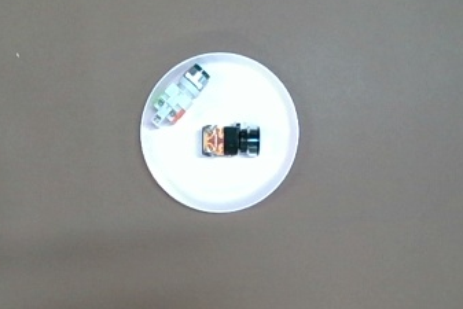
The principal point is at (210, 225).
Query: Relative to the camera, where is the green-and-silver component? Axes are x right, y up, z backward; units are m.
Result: (-0.035, 0.145, -0.598)
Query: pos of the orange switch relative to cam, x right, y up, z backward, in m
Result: (0.023, 0.097, -0.617)
